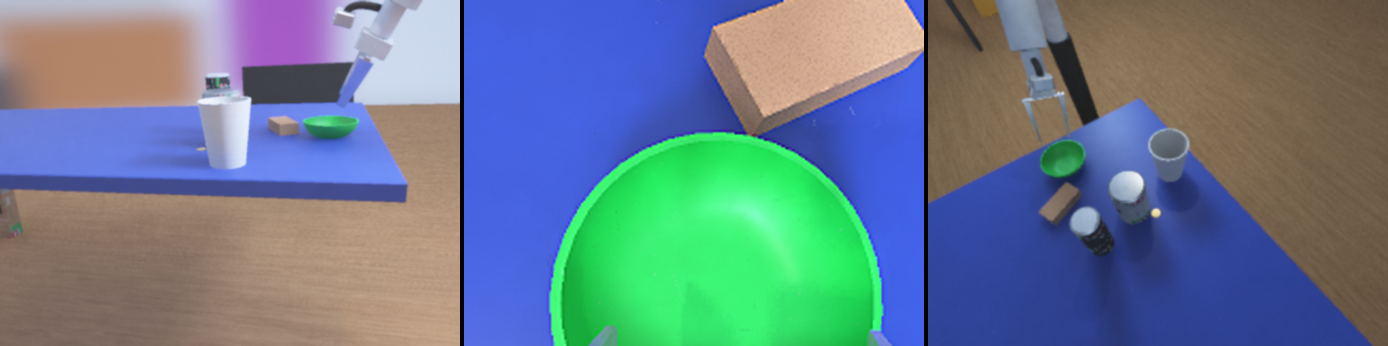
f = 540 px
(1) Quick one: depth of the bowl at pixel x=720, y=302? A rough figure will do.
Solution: 8 inches
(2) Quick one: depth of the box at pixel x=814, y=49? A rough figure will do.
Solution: 9 inches
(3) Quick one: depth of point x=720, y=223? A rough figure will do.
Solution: 9 inches
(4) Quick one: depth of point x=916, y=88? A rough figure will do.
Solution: 10 inches
